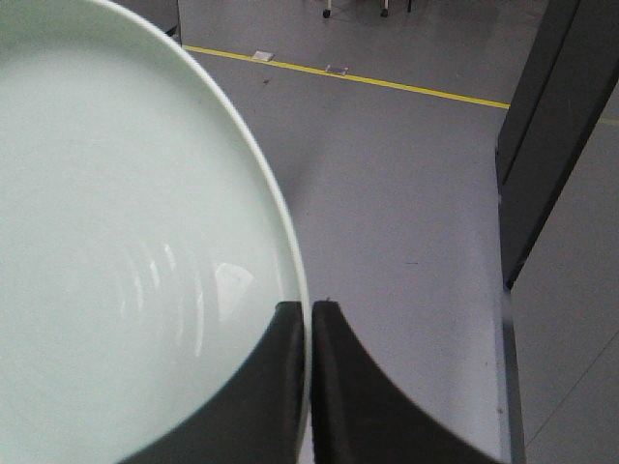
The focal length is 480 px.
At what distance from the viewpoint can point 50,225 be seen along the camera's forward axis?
0.499 ft

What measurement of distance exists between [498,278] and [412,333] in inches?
15.80

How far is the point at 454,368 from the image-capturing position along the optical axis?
4.238ft

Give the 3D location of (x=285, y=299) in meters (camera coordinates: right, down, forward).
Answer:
(-0.006, 0.023, 0.130)

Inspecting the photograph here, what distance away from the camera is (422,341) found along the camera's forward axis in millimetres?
1354

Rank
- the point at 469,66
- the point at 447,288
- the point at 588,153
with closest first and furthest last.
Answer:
the point at 588,153 → the point at 447,288 → the point at 469,66

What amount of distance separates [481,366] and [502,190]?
2.599 ft

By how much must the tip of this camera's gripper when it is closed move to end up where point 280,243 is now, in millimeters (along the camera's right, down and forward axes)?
(-7, -23, 8)

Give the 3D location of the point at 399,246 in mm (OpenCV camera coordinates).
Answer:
(320, 106, 1653)

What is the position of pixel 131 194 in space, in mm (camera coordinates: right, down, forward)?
(-54, -6, 147)

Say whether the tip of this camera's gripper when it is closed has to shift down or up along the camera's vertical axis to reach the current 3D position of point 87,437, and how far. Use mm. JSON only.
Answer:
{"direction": "down", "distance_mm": 40}

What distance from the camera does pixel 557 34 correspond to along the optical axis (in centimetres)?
156.2

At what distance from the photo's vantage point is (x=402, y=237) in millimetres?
1689

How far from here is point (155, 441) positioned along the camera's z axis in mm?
144

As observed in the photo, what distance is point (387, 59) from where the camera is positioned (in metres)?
2.939

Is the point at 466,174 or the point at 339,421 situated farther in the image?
the point at 466,174

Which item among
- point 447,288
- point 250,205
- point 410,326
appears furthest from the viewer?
point 447,288

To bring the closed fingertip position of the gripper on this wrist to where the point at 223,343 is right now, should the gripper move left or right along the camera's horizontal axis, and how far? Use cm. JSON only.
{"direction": "left", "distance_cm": 2.4}

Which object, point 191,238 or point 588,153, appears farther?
point 588,153

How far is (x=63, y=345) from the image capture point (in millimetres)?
153

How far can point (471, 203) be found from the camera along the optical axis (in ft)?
6.147

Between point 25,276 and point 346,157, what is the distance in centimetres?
195.2

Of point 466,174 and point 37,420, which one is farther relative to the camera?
point 466,174

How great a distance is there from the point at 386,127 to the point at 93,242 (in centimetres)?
223.9

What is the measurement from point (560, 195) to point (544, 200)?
15.5 centimetres

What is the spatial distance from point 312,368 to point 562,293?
42.61 inches

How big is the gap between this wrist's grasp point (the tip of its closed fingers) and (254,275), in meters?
0.025
